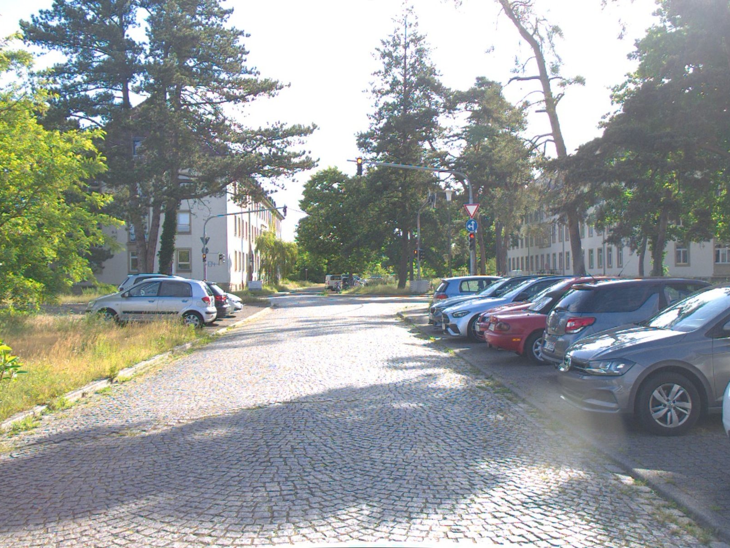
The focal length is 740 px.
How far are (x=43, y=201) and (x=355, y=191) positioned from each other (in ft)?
193

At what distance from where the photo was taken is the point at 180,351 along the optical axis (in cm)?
1637

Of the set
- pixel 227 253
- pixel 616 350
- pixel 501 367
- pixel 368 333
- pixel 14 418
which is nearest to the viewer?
pixel 616 350

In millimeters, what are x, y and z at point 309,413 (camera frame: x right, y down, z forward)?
(-629, 1497, 8330)

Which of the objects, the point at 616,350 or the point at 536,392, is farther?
the point at 536,392

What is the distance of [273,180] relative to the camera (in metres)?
43.7

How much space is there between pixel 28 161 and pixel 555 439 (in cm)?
1790

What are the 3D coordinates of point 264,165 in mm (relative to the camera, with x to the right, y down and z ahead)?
(-5521, -5699, 40637)

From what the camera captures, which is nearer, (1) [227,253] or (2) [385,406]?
(2) [385,406]

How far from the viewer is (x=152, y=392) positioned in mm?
10347

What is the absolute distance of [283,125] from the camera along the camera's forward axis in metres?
43.3

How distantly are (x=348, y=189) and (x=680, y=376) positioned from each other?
7327 cm

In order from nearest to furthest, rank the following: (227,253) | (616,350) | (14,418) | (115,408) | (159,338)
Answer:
1. (616,350)
2. (14,418)
3. (115,408)
4. (159,338)
5. (227,253)

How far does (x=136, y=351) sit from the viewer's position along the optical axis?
14060 millimetres

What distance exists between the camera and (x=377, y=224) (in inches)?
2577

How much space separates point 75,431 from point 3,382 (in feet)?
7.48

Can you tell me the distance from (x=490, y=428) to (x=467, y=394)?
7.55 ft

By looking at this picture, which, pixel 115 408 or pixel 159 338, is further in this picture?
pixel 159 338

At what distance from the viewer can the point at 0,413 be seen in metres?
8.13

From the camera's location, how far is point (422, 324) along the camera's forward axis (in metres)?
23.8

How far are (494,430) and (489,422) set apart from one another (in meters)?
0.39

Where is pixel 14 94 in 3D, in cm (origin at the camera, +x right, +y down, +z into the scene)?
(-961, -468, 2022)

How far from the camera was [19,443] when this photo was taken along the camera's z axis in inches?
287
